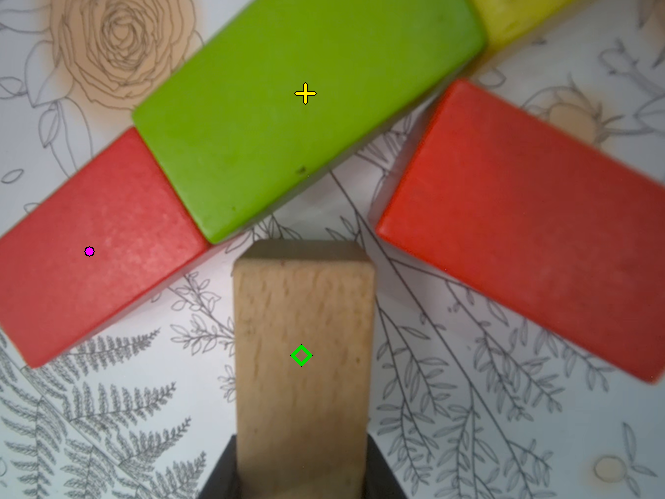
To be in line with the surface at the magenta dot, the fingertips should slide 43 millimeters to the left.
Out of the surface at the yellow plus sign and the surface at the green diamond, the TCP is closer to the surface at the green diamond.
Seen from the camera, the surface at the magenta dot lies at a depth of 69 millimeters.
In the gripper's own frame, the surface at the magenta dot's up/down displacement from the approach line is 59 millimeters up.
